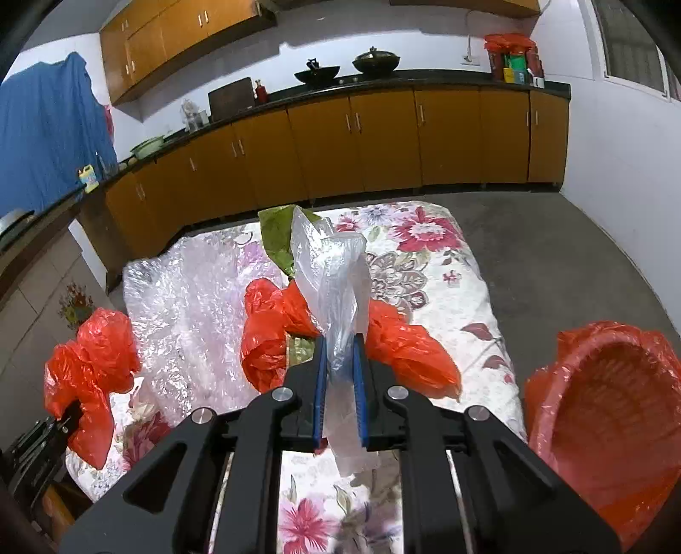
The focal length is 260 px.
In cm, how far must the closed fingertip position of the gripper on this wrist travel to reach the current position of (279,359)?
6.8

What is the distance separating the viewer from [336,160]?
59.34 inches

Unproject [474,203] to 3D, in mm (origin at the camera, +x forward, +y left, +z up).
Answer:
(1431, -832, 451)

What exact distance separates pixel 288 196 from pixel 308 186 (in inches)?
6.39

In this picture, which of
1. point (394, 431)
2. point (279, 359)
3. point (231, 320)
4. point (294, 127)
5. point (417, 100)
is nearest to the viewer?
point (394, 431)

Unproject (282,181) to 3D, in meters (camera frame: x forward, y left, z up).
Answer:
(1.616, 0.380, 0.626)

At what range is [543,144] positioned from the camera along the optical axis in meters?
1.203

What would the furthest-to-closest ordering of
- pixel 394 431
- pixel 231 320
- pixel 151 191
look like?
pixel 151 191 → pixel 231 320 → pixel 394 431

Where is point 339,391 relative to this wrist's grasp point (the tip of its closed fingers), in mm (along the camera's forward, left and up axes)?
(-20, 1, -14)

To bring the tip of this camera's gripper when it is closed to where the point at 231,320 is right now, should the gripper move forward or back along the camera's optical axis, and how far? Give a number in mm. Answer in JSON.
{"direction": "forward", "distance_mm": 94}

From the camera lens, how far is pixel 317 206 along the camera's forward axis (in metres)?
1.731

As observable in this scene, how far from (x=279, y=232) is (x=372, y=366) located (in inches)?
7.04

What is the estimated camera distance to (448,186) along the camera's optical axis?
158.1 cm

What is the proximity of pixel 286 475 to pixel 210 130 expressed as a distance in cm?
187.2

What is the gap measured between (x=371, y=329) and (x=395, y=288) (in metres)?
0.118

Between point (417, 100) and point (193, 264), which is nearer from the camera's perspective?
point (193, 264)

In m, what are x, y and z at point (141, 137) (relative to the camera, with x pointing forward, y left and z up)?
(1.816, 2.038, 1.432)

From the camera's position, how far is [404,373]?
0.596ft

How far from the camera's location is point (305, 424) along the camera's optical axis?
66mm

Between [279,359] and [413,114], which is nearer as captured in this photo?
[279,359]

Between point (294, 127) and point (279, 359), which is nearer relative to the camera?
point (279, 359)

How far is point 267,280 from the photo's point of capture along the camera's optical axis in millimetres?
234

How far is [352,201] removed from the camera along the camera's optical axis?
5.538 ft

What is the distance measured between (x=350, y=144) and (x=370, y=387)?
1.590 metres

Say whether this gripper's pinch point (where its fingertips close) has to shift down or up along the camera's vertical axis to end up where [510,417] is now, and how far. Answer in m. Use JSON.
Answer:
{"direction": "down", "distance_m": 0.075}

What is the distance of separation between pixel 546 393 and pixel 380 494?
0.162 m

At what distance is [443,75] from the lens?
1444 millimetres
